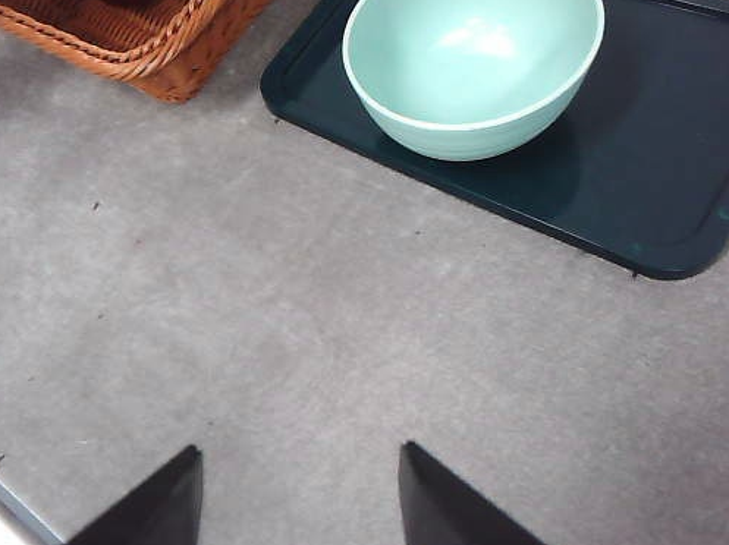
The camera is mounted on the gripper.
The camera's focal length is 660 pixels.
Would the brown wicker basket located at (163, 46) get closer to the centre if the camera's view shifted right?
no
Is the horizontal gap from the dark tray located at (640, 178) to the left edge bigger than half the image width?
yes
